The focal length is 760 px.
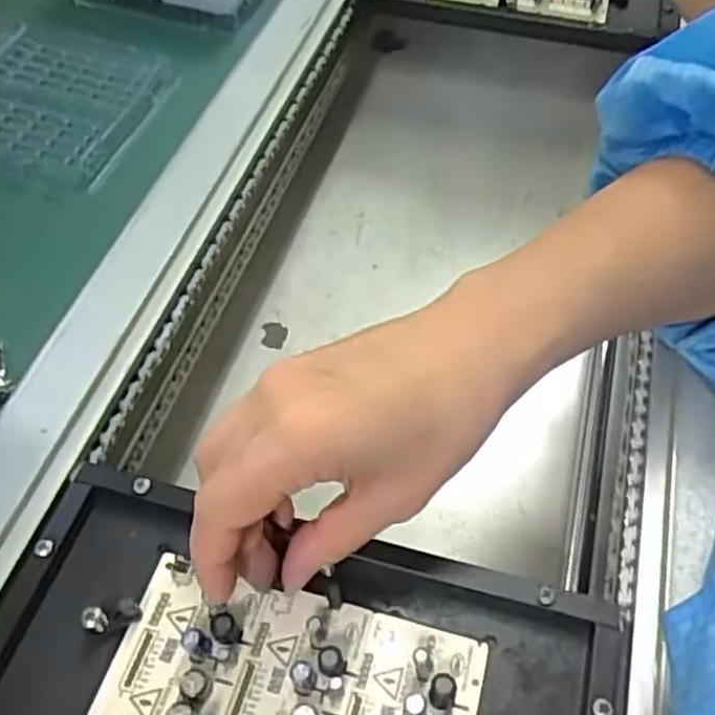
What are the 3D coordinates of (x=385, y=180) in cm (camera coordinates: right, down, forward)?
(2.3, -14.2, 60.7)

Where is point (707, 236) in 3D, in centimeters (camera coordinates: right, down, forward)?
(13.7, -4.8, 29.1)

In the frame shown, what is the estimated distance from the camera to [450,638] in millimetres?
295

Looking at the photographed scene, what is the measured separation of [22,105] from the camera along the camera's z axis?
0.465m

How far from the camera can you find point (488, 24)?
1.772 ft

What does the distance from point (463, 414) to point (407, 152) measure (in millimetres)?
415

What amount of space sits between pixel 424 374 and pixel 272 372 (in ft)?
0.171

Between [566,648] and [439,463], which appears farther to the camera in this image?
[566,648]

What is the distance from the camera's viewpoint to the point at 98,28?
0.513 m

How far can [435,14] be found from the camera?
0.550 metres

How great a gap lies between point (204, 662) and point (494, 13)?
0.467 m

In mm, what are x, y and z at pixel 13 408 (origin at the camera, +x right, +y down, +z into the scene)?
(-157, 23, 353)

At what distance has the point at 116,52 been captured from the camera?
1.624 ft

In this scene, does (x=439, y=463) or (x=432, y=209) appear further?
(x=432, y=209)

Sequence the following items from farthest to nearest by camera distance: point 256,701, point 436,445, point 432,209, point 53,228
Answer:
point 432,209
point 53,228
point 256,701
point 436,445

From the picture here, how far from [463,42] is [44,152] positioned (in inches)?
12.42

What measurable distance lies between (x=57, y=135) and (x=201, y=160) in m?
0.085

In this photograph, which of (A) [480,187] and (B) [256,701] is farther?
(A) [480,187]

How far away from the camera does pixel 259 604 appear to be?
303mm

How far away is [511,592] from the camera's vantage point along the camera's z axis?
0.296m

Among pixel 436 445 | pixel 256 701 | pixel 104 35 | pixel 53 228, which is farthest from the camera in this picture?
pixel 104 35

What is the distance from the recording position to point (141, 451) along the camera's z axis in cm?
38.5

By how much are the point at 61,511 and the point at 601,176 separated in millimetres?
294
